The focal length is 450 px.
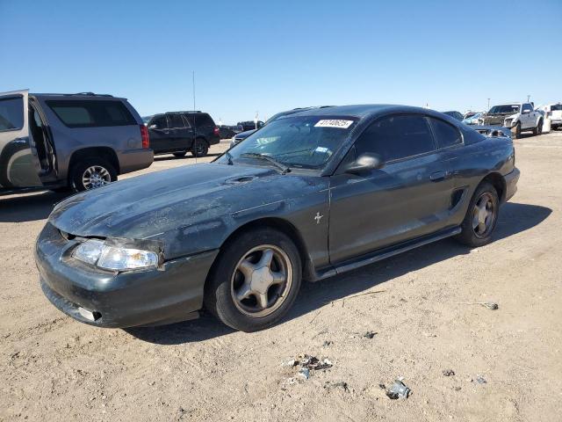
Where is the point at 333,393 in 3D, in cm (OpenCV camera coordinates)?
(28, 99, 244)

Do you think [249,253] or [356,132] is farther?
[356,132]

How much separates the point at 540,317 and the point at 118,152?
7.40 meters

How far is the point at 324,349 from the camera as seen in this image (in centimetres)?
287

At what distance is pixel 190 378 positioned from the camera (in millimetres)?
2604

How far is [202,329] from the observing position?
125 inches

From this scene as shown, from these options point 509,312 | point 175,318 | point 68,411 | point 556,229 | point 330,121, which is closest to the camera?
point 68,411

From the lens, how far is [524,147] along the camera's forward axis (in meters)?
17.5

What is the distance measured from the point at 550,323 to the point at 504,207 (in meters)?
4.09

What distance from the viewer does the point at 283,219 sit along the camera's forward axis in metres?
3.12

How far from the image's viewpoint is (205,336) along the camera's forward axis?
307 cm

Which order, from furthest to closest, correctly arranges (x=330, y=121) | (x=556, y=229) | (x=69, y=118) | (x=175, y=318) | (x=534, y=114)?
(x=534, y=114) > (x=69, y=118) > (x=556, y=229) > (x=330, y=121) > (x=175, y=318)

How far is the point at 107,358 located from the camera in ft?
9.29

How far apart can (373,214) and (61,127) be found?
6327 millimetres

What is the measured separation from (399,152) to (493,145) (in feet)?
5.24

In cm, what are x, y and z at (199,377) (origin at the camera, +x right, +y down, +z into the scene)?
(-47, 97, 261)

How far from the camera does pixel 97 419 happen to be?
228cm

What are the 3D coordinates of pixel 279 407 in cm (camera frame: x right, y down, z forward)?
(-1, 102, 234)

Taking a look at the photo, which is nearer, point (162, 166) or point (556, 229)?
point (556, 229)

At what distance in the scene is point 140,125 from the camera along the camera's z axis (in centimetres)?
889

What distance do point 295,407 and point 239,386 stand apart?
0.37m

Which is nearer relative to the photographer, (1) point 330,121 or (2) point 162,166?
(1) point 330,121

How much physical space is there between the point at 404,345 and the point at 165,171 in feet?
8.33
